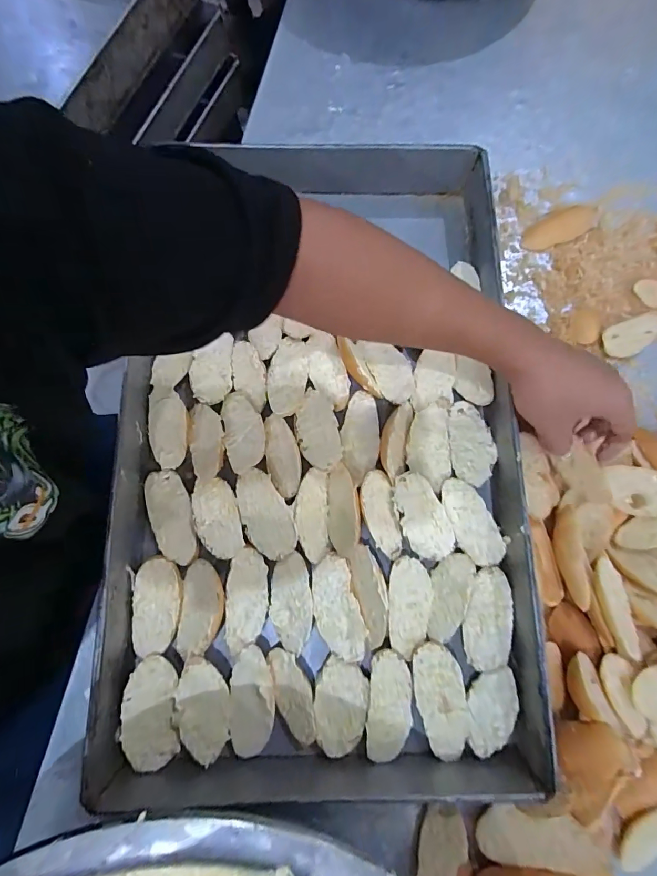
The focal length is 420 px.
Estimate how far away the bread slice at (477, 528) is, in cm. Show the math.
Opposite edges: (453, 477), (489, 566)
True size ≈ 9.3 cm
Size in pixels = √((489 - 453)² + (566 - 477)²) = 96 px
Distance = focal length · true size / size in pixels = 420 · 9.3 / 96 = 40.7 cm
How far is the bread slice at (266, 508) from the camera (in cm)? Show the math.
Opposite edges: (247, 470), (282, 558)
True size ≈ 9.1 cm
Size in pixels = √((282 - 247)² + (558 - 470)²) = 95 px
Distance = focal length · true size / size in pixels = 420 · 9.1 / 95 = 40.2 cm
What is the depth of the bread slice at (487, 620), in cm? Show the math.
Opposite edges: (488, 567), (488, 672)
True size ≈ 9.6 cm
Size in pixels = 672 - 567 = 105 px
Distance = focal length · true size / size in pixels = 420 · 9.6 / 105 = 38.4 cm
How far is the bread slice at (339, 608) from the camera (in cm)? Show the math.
Opposite edges: (326, 555), (358, 664)
True size ≈ 10.5 cm
Size in pixels = √((358 - 326)² + (664 - 555)²) = 114 px
Distance = focal length · true size / size in pixels = 420 · 10.5 / 114 = 38.7 cm
